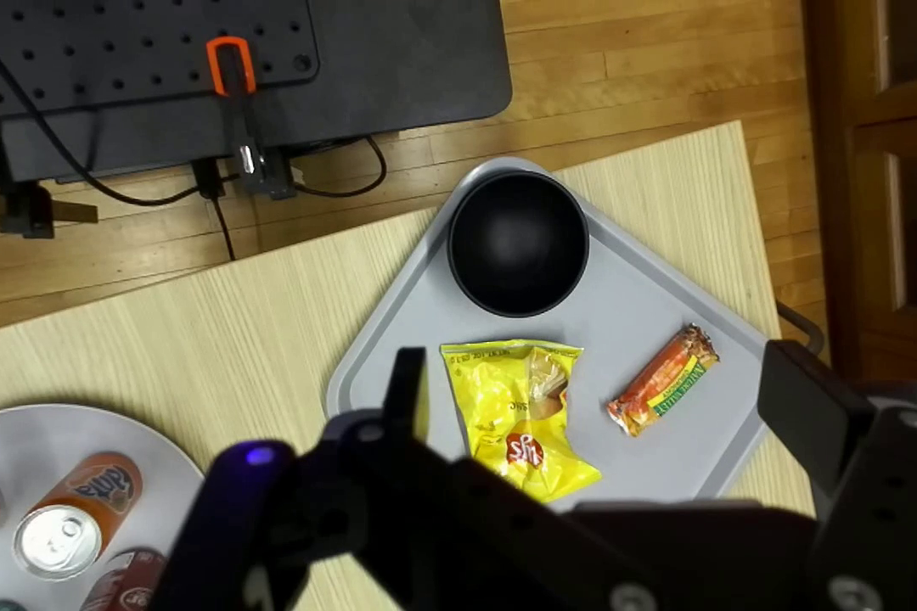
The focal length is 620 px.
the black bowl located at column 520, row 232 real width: 5 inches
